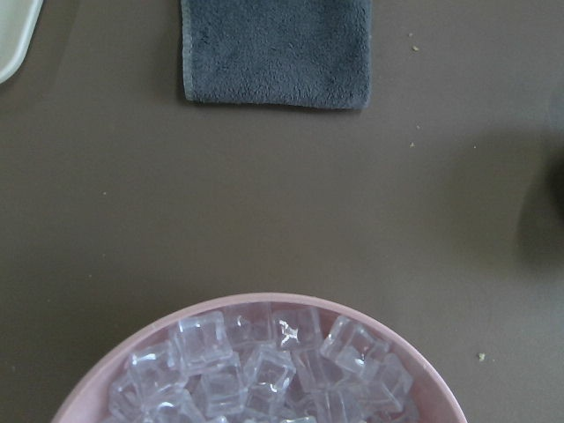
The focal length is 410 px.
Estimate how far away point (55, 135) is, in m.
0.261
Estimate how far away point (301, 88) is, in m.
0.267
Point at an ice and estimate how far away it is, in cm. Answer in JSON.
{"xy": [296, 325], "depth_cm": 20.5}
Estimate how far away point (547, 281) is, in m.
0.296
